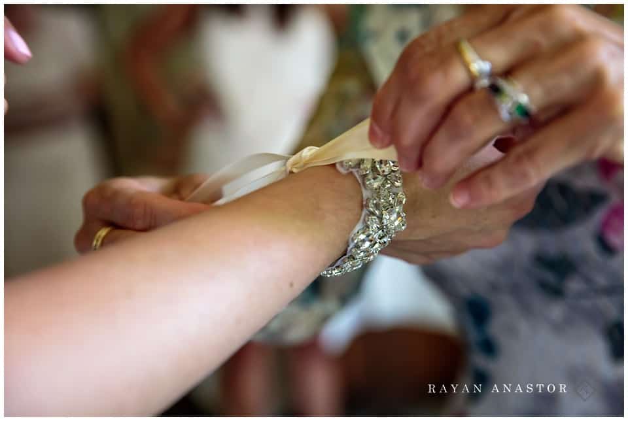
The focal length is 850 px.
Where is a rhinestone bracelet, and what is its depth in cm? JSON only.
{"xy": [373, 212], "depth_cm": 42.2}
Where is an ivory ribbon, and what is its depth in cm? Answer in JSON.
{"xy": [286, 165], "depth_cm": 44.7}
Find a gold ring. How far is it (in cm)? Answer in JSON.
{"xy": [474, 62], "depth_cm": 35.2}
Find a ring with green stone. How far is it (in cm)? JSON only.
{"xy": [509, 100], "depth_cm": 34.5}
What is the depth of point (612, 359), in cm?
55.3
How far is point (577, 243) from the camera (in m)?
0.528
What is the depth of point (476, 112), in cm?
35.0
